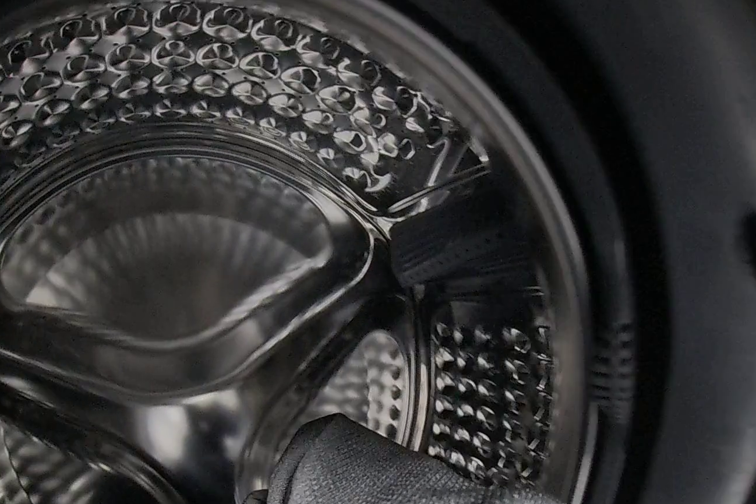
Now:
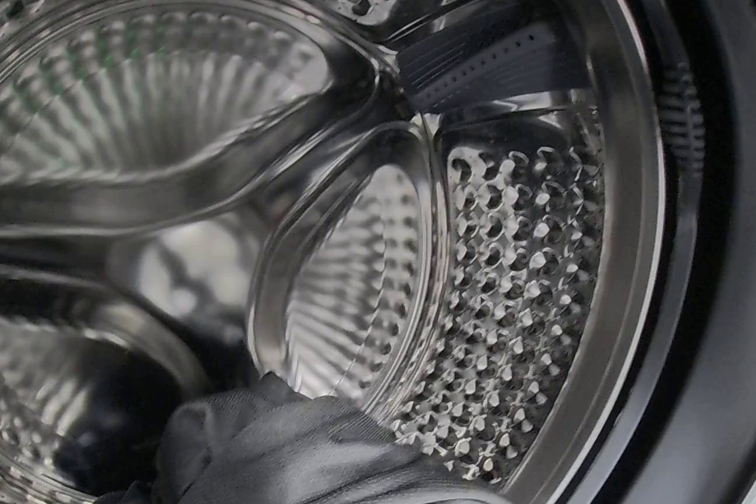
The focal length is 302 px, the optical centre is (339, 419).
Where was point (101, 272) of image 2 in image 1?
[115, 424]
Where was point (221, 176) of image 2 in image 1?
[224, 356]
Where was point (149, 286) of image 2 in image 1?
[154, 445]
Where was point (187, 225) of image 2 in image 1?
[192, 396]
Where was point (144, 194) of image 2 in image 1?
[158, 365]
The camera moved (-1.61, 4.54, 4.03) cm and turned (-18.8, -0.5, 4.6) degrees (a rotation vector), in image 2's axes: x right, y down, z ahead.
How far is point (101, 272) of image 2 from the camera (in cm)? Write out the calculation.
Match in image 1: (115, 424)
Lens distortion: too large to triangulate
Estimated depth ≈ 14.7 cm
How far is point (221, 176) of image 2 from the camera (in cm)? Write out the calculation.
Match in image 1: (224, 356)
Lens distortion: too large to triangulate
Estimated depth ≈ 15.0 cm
